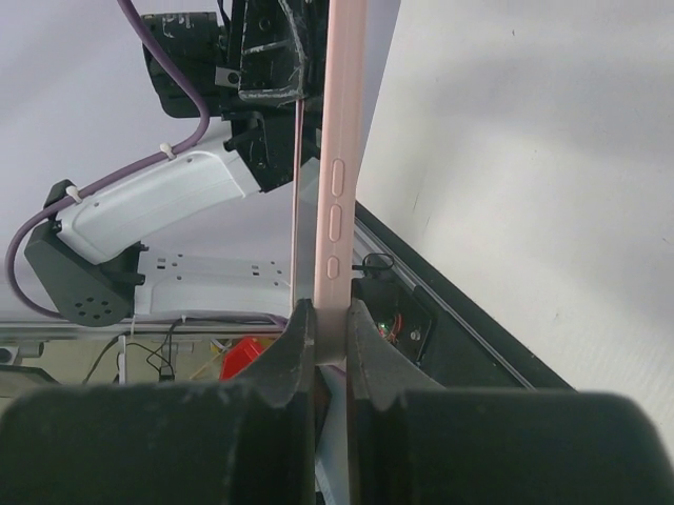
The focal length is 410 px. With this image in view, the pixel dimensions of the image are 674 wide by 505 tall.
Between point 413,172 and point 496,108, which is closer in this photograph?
point 496,108

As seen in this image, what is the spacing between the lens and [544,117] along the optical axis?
14.70 inches

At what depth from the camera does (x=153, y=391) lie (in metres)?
0.034

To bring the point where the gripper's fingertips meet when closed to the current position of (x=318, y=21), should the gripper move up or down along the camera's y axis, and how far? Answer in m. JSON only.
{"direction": "up", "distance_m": 0.122}

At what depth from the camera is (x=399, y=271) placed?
584 mm

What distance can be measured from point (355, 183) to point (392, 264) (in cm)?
47.8

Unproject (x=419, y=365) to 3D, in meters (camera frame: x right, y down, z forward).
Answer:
(0.104, 0.137, 0.523)

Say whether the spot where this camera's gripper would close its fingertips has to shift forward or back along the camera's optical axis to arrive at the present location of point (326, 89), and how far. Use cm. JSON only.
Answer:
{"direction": "back", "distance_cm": 2.2}

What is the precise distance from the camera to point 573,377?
33.0 centimetres

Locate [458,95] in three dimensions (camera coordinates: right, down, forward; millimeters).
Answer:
(145, -196, 492)

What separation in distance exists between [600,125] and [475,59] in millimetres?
197

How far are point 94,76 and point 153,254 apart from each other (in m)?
0.351

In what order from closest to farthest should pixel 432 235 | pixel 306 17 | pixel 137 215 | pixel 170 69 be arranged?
pixel 306 17, pixel 170 69, pixel 137 215, pixel 432 235

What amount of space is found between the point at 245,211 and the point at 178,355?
327mm

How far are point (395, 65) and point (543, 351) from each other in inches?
19.26

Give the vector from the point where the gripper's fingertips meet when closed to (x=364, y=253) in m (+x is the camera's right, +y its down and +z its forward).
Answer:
(0.046, -0.026, 0.547)

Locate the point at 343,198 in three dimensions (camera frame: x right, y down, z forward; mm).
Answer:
(2, -19, 131)

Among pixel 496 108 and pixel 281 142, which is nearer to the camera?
pixel 281 142

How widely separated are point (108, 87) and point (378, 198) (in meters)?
0.450

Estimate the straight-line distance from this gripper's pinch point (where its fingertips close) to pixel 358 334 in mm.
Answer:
45

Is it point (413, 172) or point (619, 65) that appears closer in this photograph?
point (619, 65)

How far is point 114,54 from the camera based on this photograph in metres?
0.605

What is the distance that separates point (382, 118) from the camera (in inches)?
26.60

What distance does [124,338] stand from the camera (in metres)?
0.777

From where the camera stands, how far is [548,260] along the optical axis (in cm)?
36.0

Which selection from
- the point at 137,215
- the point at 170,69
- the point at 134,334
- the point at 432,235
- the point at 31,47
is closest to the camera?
the point at 170,69

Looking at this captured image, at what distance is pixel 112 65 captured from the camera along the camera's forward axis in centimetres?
61.1
